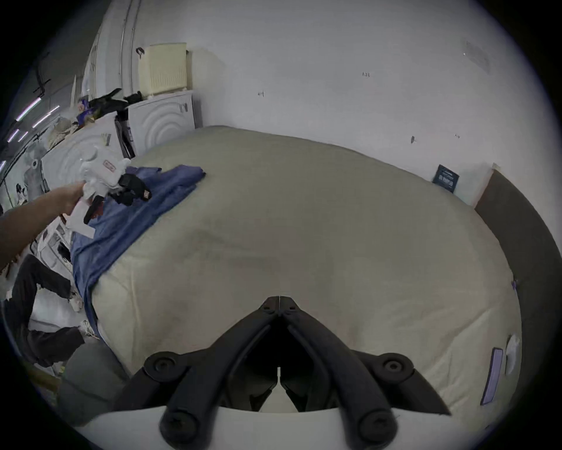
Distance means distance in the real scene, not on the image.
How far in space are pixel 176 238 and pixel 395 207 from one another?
57.9 centimetres

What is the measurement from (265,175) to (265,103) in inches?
30.80

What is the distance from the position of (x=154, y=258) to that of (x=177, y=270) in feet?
0.218

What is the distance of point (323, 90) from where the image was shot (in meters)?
0.724

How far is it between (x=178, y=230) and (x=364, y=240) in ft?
1.284

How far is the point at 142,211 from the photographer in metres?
0.327

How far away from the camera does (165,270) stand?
0.239 metres

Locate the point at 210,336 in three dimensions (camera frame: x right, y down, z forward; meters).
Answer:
(-0.093, 0.147, 0.175)

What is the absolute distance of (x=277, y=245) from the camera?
0.976ft

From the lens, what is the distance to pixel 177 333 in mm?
169

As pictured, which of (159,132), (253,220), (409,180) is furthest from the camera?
(159,132)

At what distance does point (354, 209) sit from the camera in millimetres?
397

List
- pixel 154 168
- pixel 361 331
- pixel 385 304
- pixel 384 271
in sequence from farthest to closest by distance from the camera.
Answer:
pixel 154 168
pixel 384 271
pixel 385 304
pixel 361 331

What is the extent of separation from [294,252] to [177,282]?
8.17 inches

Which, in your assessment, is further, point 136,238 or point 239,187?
point 239,187

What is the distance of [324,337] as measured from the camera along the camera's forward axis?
63 mm

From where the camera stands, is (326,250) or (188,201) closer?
(326,250)

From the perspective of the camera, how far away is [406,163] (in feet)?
2.448

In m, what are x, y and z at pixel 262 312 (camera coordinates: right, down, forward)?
(-0.011, 0.050, 0.087)

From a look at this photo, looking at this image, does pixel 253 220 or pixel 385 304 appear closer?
pixel 385 304

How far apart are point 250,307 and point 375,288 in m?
0.206

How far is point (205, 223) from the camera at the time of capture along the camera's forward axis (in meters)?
0.328

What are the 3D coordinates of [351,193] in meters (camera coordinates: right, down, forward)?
(0.205, -0.094, 0.455)
